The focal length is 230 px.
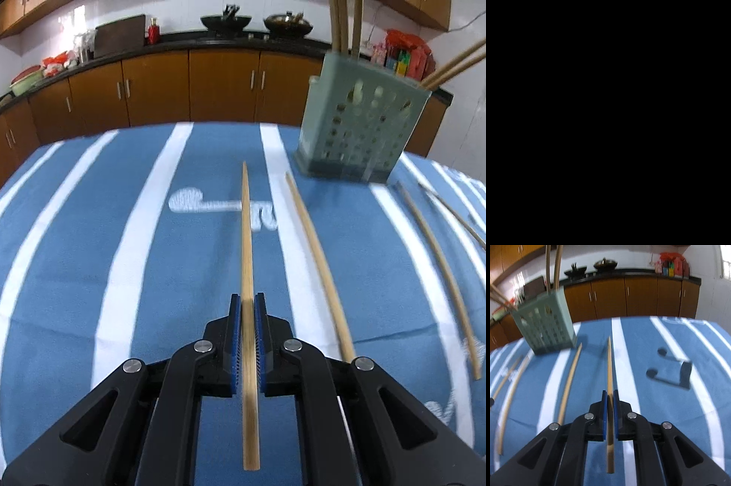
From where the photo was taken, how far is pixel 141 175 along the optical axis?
9.29 inches

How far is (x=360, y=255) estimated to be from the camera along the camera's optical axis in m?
0.182

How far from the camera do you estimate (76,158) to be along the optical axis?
0.879ft

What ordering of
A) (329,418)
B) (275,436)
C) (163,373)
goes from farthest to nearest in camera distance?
(275,436), (163,373), (329,418)

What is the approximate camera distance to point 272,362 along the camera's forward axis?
0.069 m

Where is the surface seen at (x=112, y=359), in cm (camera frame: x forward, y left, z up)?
(11.5, 8.3, -7.4)

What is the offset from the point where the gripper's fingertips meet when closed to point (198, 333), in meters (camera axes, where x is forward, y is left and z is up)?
(0.004, 0.031, -0.022)

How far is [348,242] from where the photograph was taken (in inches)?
7.53

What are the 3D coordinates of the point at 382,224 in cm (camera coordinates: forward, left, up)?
(21.1, -14.7, 2.0)

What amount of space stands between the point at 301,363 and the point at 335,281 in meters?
0.112

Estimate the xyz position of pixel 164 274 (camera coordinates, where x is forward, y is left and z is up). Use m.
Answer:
(0.160, 0.057, -0.023)

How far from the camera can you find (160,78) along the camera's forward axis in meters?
0.977

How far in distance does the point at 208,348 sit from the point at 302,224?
15.2 centimetres

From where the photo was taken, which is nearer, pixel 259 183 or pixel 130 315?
pixel 130 315

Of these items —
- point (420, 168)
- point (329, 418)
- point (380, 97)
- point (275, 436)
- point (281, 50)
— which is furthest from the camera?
point (281, 50)

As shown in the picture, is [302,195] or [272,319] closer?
[272,319]

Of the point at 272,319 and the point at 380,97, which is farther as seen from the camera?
the point at 380,97

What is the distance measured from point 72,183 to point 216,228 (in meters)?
0.207

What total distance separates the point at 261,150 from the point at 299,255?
0.167 meters

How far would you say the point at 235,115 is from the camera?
1.228 m

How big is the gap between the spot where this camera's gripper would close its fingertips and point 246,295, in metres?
0.004

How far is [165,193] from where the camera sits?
8.54 inches

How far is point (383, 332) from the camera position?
0.137m

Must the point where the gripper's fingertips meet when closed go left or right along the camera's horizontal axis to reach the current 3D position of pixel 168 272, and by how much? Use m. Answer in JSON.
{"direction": "left", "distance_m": 0.056}

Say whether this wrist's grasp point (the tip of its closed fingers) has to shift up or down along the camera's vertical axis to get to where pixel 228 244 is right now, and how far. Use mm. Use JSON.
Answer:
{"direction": "up", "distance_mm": 33}

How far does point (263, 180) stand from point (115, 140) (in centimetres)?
24.6

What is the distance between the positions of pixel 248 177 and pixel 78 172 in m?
0.229
